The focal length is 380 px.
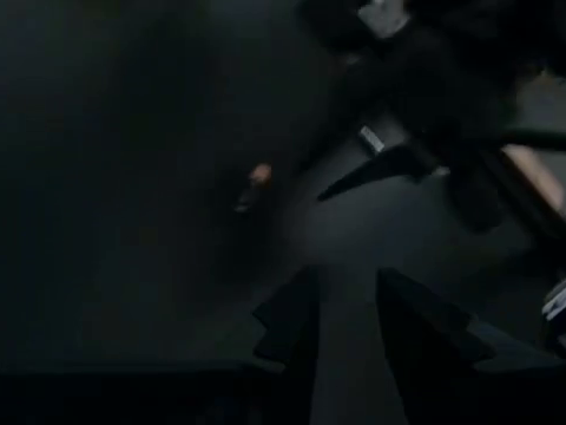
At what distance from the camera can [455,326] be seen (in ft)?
0.218

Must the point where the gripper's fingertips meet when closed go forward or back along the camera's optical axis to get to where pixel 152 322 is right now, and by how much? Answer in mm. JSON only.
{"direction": "forward", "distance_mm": 141}

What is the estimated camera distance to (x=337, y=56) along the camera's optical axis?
1.572 ft

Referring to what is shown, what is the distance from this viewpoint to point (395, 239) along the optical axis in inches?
15.17

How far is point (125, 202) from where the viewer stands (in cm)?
27.6

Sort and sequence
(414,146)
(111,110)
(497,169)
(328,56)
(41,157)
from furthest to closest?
(497,169) → (328,56) → (111,110) → (41,157) → (414,146)

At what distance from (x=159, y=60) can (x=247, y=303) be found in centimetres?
22.5

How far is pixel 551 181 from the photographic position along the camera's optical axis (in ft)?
2.067

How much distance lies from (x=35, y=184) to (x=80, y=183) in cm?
2.5

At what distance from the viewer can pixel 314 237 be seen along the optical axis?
0.338m

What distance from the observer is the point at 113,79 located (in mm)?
315

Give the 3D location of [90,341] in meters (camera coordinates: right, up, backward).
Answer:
(-0.112, -0.075, -0.230)

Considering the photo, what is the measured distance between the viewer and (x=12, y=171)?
0.251 meters

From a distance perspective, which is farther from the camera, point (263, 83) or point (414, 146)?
point (263, 83)

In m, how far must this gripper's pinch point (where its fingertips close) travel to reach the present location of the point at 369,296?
0.245

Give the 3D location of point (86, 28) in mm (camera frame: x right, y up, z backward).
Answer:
(-160, 150, -324)

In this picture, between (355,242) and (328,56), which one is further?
(328,56)

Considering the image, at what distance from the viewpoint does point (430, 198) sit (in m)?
0.443

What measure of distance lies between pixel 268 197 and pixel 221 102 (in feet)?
0.332

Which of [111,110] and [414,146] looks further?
[111,110]

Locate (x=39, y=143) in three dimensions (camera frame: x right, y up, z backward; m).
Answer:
(-0.162, 0.046, -0.267)

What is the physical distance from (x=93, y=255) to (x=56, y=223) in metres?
0.030

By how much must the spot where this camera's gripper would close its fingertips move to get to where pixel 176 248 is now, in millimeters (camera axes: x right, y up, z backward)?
(-94, -6, -170)

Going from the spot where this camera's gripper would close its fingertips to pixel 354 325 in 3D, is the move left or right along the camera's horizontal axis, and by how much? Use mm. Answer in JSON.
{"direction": "right", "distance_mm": 42}

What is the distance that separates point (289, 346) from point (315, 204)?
297mm

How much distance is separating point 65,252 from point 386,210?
0.948ft

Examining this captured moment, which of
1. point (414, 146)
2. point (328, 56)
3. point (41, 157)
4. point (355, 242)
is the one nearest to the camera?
point (414, 146)
